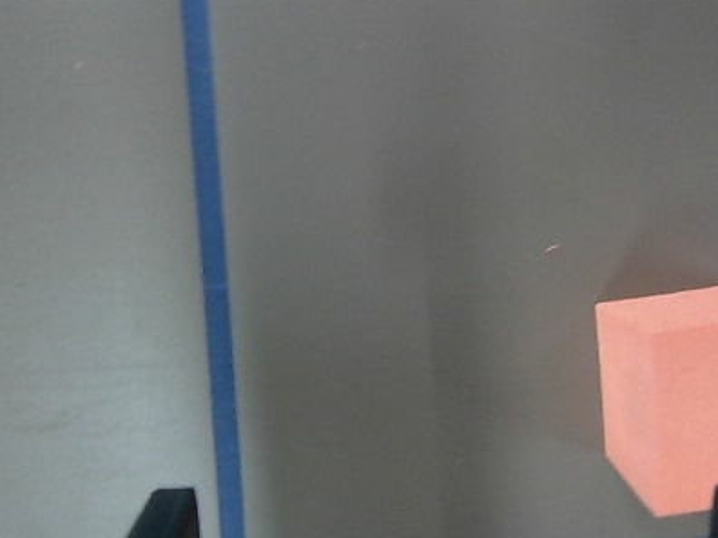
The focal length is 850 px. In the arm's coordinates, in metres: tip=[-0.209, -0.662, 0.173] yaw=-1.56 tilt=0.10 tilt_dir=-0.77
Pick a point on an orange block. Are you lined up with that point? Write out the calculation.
Orange block: at (709, 370)
Where the gripper would land: (401, 343)
Gap right in the picture ≈ 0.098 m
Gap up in the picture ≈ -0.001 m
Picture right, in the arm's axes = (cos(yaw), sin(yaw)) = (cos(-1.56), sin(-1.56)) = (0.011, -1.000)
Picture up, in the arm's axes = (-sin(yaw), cos(yaw)) = (1.000, 0.011)
Move = gap right × picture right + gap up × picture up = 0.098 × (0.011, -1.000) + (-0.001) × (1.000, 0.011) = (0.000, -0.098) m
New position = tip + move = (-0.209, -0.662) + (0.000, -0.098) = (-0.209, -0.760) m
Distance to move = √(0.000² + (-0.098)²) = 0.098 m
Lined up (within 0.02 m)? 0.098 ≥ 0.02, so no
